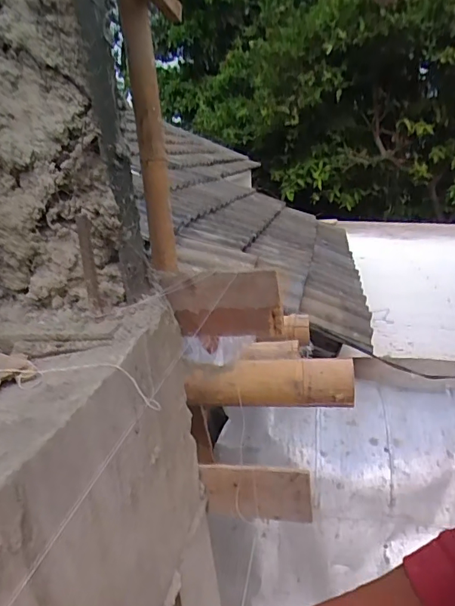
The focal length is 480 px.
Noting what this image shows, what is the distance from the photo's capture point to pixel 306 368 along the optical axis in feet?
3.354

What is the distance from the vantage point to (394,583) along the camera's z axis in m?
0.377

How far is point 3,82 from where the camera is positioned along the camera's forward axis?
562 mm

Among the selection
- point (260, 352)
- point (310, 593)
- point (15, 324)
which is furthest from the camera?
point (310, 593)

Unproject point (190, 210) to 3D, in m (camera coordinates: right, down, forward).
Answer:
(-0.194, -0.487, 2.511)

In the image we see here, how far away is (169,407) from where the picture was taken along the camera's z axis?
2.286 ft

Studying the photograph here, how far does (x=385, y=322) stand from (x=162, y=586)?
2350 millimetres

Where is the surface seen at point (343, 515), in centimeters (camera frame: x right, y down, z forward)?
(38.0, 70.0, 156.5)

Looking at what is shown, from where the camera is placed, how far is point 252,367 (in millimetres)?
1061

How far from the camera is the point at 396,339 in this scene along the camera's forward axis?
2542 mm

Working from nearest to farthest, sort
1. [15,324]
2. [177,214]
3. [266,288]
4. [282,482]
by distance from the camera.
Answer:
[15,324], [266,288], [282,482], [177,214]

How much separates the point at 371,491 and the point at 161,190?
1178mm

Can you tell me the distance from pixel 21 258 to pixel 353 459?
1.329 metres

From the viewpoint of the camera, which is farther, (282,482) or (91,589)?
(282,482)

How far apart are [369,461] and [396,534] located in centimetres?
24.0

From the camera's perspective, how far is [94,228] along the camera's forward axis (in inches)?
23.46

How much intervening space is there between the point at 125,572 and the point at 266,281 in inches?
16.12

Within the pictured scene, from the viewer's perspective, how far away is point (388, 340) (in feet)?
8.308

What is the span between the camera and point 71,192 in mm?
586

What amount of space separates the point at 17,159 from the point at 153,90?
872 mm

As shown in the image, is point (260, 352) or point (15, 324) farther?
point (260, 352)

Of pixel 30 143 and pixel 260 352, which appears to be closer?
pixel 30 143

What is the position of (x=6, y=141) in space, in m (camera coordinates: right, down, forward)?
(-0.269, -0.196, 0.578)
